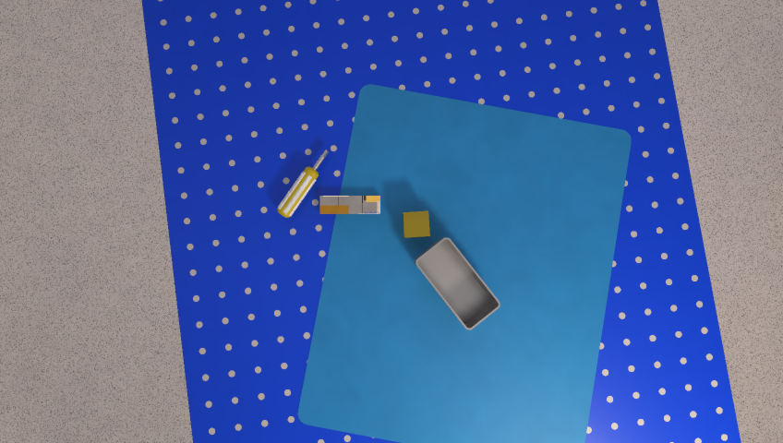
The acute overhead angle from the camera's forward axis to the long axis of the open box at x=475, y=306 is 37°.
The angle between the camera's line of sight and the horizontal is 87°.
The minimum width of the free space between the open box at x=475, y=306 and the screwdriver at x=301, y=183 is 168 mm.
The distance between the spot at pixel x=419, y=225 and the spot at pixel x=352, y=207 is 95 mm.
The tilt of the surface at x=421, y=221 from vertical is 90°.
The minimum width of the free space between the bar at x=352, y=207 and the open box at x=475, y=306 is 76 mm.
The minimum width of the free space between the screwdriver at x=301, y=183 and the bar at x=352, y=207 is 16 mm.
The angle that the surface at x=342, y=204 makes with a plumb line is 90°.
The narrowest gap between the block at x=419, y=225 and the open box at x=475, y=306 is 12 mm.
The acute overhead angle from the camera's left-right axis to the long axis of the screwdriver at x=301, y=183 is 56°.
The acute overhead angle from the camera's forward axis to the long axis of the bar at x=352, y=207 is 89°.
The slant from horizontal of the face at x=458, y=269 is 0°.
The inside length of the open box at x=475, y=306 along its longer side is 106 mm.
